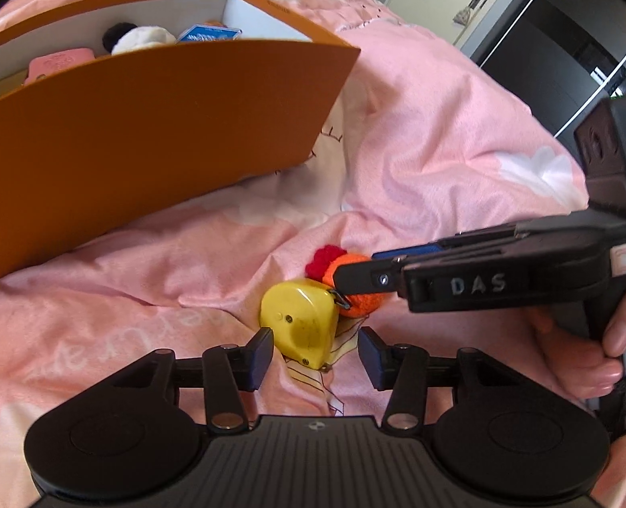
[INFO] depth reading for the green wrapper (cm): Can't see any green wrapper.
[INFO] yellow tape measure position in the image: <301, 325>
